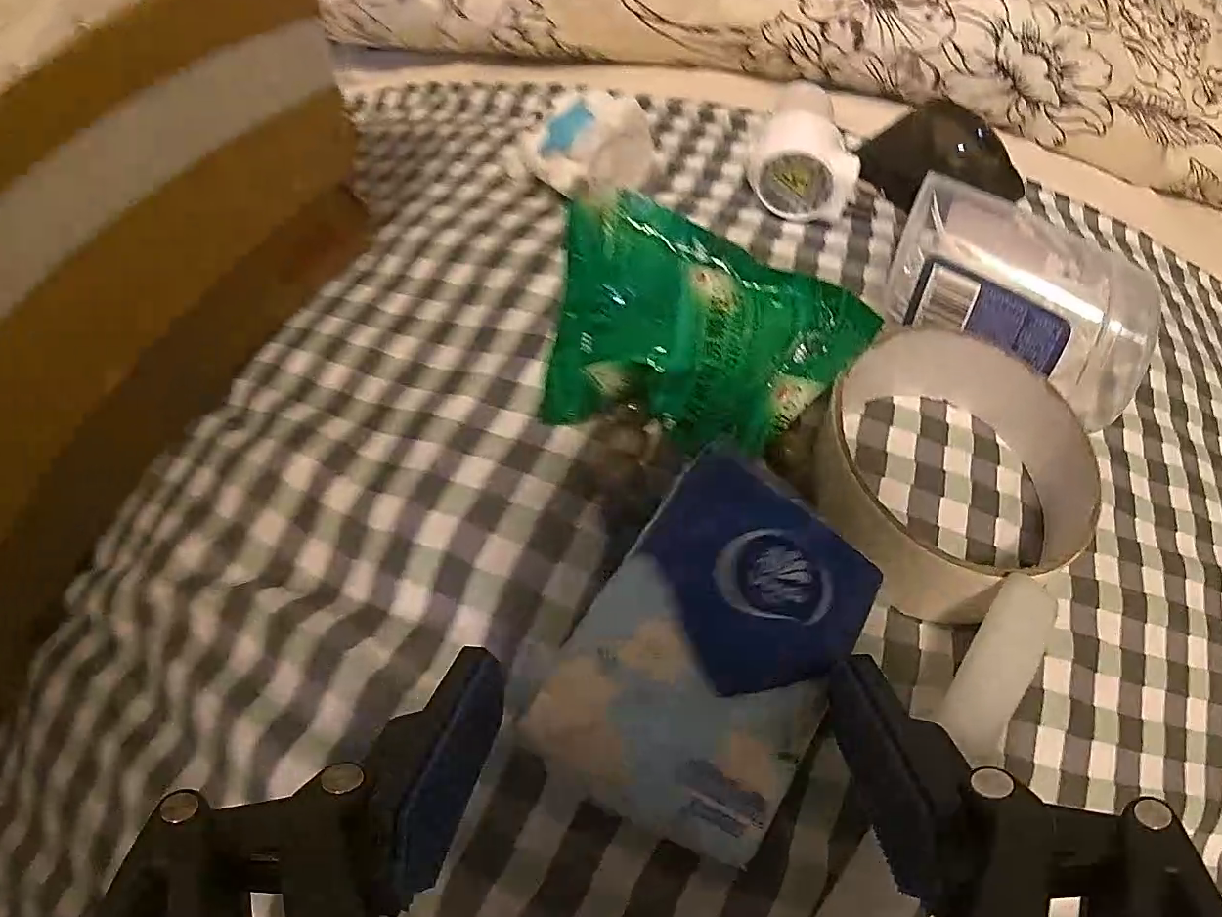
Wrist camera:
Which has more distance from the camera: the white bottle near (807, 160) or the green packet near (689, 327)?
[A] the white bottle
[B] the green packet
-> A
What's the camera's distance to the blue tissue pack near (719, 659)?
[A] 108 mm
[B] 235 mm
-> A
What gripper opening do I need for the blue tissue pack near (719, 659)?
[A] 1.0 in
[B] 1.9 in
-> B
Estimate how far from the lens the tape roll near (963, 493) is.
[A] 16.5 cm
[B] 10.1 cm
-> A
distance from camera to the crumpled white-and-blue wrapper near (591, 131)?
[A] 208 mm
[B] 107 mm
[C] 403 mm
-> A
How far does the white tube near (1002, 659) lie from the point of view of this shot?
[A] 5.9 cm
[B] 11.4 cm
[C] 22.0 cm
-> B
